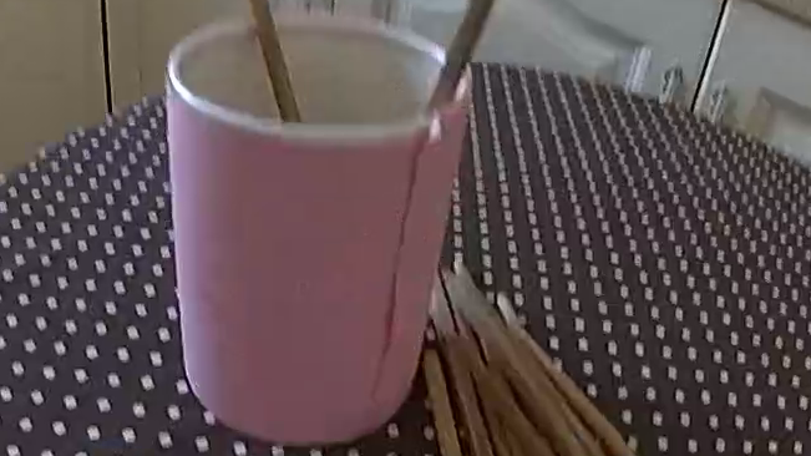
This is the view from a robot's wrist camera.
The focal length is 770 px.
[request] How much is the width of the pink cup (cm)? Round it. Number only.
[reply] 7
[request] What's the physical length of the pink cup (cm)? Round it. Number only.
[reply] 13
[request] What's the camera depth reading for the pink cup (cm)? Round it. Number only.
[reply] 19
